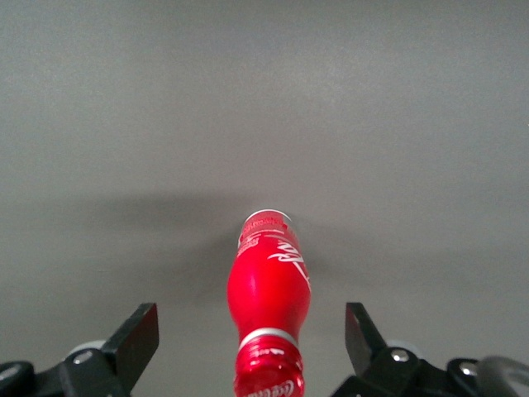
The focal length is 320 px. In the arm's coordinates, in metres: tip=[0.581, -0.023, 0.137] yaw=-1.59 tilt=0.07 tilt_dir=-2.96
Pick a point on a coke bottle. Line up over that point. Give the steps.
Coke bottle: at (268, 298)
Going straight down, the gripper lands at: (248, 308)
Error right in the image ~ 0.010 m
Error up in the image ~ 0.008 m
Image right, in the arm's axes = (cos(yaw), sin(yaw)) = (cos(-1.59), sin(-1.59)) = (-0.019, -1.000)
Image up, in the arm's axes = (-sin(yaw), cos(yaw)) = (1.000, -0.019)
Move = error right * image right + error up * image up = 0.010 * (-0.019, -1.000) + 0.008 * (1.000, -0.019) = (0.008, -0.010) m
Target = tip + move = (0.581, -0.023) + (0.008, -0.010) = (0.589, -0.033) m
Length of the move = sqrt(0.008**2 + (-0.010)**2) = 0.013 m
Lined up before moving (within 0.02 m)? 0.013 < 0.02, so yes
